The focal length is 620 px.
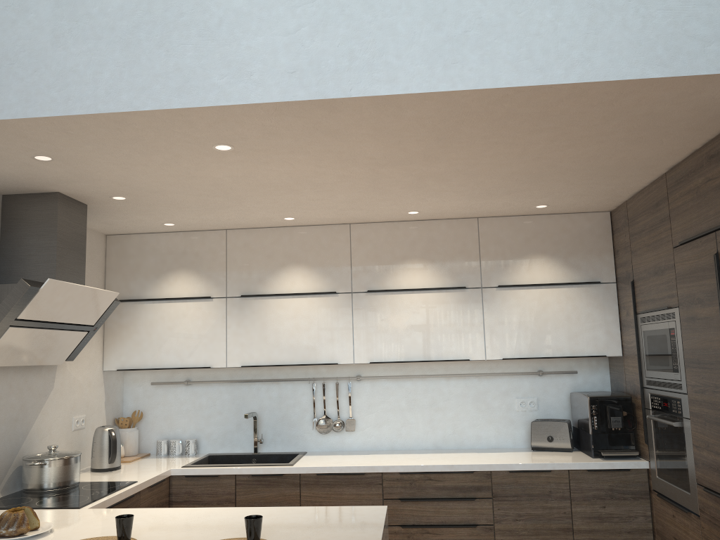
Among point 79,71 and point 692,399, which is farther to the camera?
point 692,399

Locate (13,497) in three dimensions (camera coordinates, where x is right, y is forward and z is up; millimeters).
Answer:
(-1734, 3122, -1139)

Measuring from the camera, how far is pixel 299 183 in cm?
324

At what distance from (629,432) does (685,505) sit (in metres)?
0.67

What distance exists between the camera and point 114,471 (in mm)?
3814

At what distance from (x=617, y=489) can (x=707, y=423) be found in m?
0.96

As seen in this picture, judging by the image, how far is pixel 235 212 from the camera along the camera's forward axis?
3.83 m

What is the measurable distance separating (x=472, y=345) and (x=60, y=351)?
249 cm

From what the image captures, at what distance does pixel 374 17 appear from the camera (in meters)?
2.20

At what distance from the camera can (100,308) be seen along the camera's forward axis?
11.8 ft

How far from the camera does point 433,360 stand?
407 cm

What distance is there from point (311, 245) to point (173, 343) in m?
1.15

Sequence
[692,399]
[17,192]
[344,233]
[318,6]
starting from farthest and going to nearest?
[344,233], [17,192], [692,399], [318,6]

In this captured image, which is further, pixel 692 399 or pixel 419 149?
pixel 692 399

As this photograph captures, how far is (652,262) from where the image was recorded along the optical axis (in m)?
3.44

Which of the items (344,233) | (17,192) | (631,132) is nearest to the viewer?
(631,132)

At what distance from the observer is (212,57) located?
2.24 meters

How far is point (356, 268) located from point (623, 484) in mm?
2081

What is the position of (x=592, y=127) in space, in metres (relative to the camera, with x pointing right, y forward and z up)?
(0.95, 2.54, 0.58)

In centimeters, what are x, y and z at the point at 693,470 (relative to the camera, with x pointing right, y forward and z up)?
(162, 303, -97)

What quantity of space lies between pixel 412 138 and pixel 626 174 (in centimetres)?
133

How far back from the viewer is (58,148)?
2.59 m

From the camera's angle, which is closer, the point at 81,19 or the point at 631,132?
the point at 81,19
